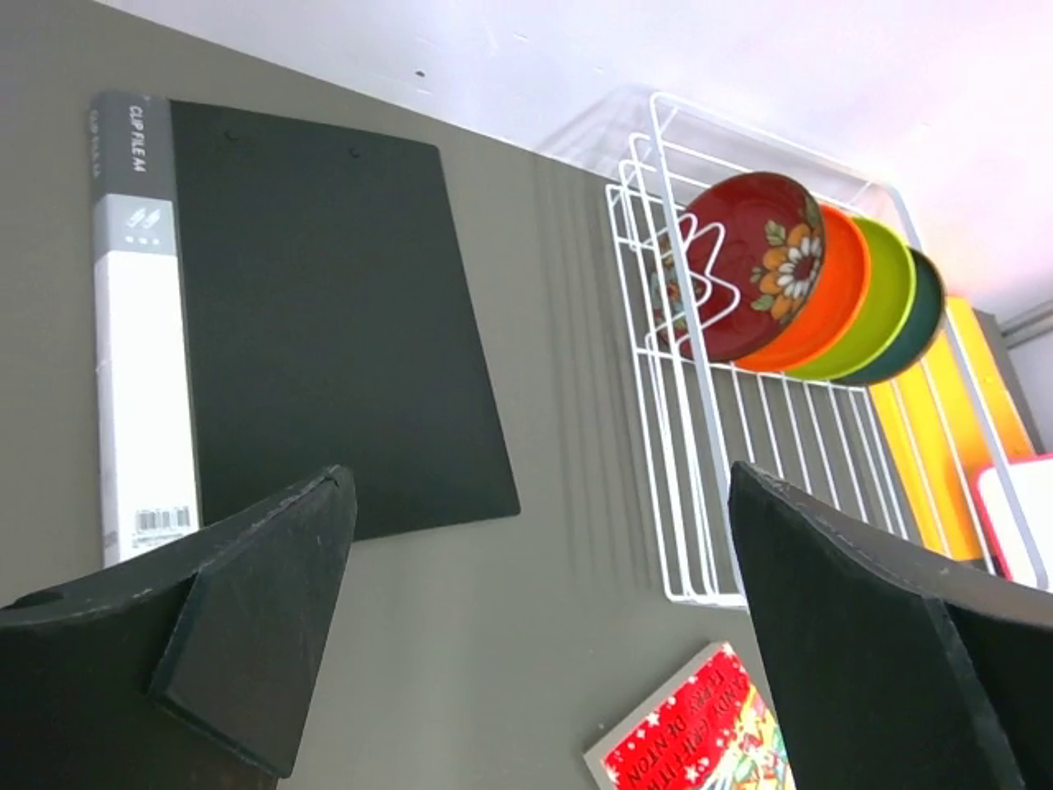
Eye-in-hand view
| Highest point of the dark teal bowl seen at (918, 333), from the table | 14 cm |
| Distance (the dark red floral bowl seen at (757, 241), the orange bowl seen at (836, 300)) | 8 cm |
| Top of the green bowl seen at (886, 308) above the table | 14 cm |
